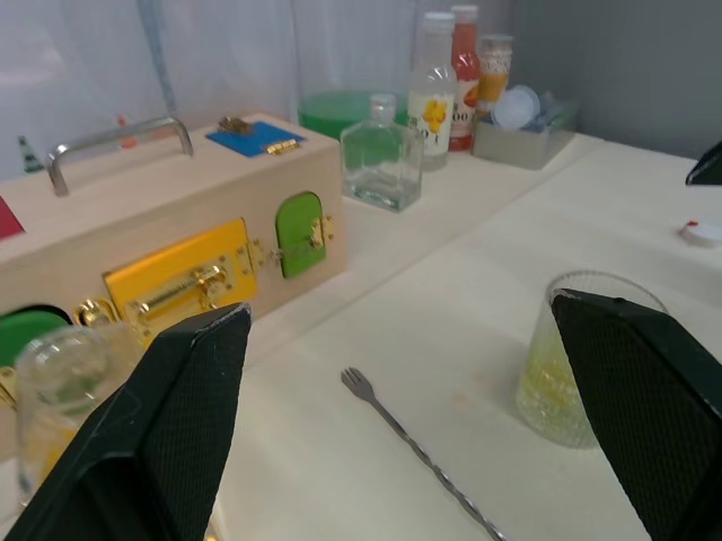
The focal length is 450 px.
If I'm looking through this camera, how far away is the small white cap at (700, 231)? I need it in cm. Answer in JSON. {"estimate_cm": 47.0}
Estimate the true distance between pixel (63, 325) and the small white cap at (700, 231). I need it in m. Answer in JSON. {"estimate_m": 0.588}
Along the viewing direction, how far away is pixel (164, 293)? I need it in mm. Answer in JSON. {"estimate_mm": 310}
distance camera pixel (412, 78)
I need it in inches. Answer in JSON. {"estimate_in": 22.8}
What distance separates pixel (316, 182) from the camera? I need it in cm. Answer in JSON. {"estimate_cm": 37.3}
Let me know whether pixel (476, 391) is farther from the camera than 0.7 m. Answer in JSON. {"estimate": false}
